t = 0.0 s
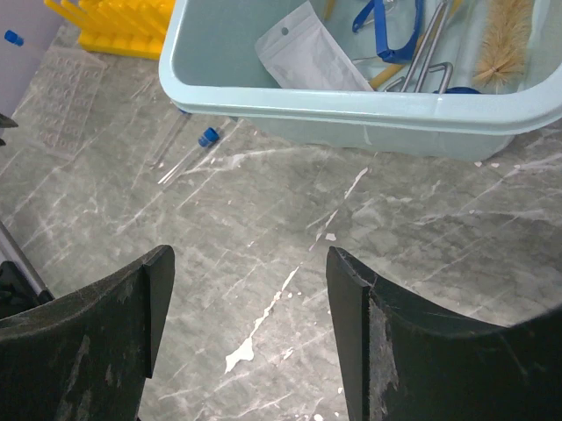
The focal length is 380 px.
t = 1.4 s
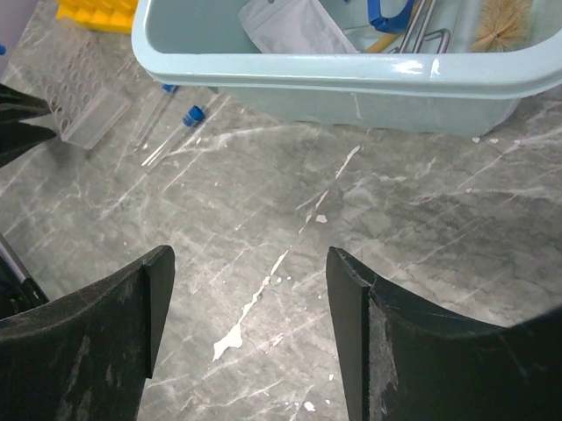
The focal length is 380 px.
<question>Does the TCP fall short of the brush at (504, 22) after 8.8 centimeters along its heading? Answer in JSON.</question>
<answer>{"answer": true}</answer>
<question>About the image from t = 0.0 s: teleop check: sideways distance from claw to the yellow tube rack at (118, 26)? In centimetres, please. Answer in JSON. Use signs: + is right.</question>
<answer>{"right_cm": -16.9}</answer>
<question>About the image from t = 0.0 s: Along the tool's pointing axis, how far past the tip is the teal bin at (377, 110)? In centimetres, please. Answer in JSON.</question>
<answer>{"answer_cm": 5.8}</answer>
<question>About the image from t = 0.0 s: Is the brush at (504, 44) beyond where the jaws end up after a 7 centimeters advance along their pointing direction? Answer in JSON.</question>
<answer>{"answer": true}</answer>
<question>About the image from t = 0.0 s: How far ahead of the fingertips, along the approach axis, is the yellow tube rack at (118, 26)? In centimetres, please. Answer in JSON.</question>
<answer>{"answer_cm": 37.2}</answer>
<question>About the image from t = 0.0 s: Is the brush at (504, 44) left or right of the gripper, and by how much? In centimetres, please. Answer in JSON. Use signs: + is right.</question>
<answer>{"right_cm": 15.1}</answer>
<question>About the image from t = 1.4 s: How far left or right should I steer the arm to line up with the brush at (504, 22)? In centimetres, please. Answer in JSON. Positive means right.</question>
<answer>{"right_cm": 13.8}</answer>
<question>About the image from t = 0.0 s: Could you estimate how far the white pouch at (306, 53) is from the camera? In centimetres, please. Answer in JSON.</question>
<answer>{"answer_cm": 30.4}</answer>
